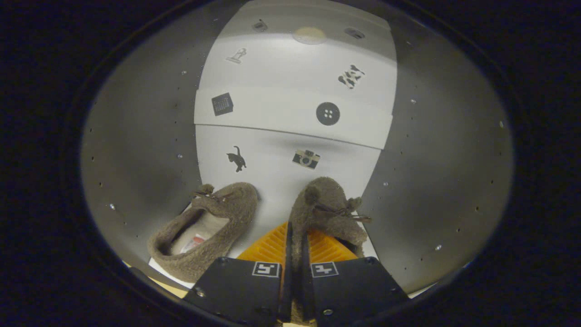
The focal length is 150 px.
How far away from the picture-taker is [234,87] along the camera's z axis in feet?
0.579

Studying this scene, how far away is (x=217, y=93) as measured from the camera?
0.178m

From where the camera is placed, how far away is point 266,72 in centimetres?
16.8

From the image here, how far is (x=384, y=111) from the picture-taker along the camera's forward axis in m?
0.195

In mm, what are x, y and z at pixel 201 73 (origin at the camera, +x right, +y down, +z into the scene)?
(-156, -176, 156)

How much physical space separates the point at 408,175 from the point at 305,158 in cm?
16.4

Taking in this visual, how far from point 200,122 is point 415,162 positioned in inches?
13.14

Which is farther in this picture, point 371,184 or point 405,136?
point 371,184

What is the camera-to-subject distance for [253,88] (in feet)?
0.589

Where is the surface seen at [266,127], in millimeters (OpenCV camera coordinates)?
(-42, -64, 210)

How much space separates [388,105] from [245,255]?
29.3 centimetres

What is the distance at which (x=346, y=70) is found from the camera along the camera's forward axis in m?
0.165

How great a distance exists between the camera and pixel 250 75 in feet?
0.551

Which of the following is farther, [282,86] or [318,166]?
[318,166]

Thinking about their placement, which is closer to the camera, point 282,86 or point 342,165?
point 282,86

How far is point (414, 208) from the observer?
13.0 cm

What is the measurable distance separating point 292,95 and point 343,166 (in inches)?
6.12

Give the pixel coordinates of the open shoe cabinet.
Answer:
(136, 149)
